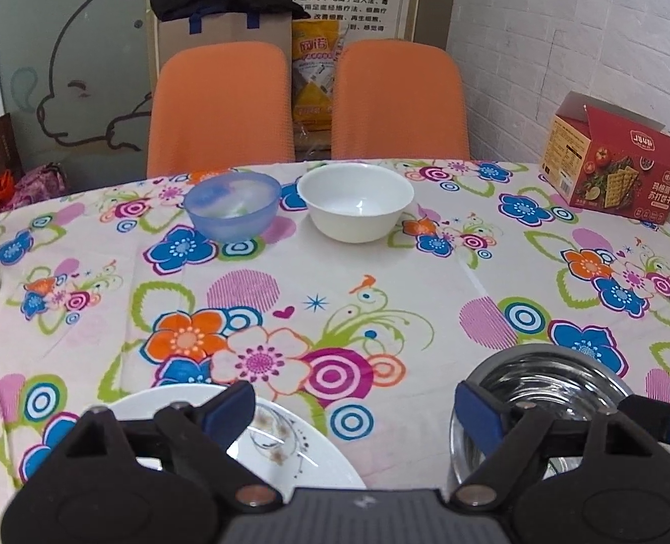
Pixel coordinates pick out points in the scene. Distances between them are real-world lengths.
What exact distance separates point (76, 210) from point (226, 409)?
1.561 ft

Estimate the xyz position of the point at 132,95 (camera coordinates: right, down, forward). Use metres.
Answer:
(-0.796, -0.688, 1.191)

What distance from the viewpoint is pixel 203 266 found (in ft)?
1.121

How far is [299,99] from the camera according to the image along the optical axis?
3.783 ft

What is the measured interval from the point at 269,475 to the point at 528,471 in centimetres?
15.3

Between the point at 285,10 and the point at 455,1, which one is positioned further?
the point at 455,1

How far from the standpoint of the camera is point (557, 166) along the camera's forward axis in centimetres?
49.9

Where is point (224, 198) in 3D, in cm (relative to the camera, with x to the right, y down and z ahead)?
(-12.2, -8.2, 39.6)

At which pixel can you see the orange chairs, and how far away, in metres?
(399, 103), 0.891 metres

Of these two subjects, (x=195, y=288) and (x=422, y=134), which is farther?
(x=422, y=134)

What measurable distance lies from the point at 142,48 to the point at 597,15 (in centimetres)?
141.5

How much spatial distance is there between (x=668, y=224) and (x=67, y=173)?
6.443ft

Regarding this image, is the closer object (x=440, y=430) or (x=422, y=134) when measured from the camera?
(x=440, y=430)

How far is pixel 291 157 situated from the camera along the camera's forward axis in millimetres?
863

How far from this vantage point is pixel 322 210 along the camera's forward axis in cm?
33.3

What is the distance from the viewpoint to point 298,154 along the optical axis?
1122 mm

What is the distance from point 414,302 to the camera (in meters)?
0.311

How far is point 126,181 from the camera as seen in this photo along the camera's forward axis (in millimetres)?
1397
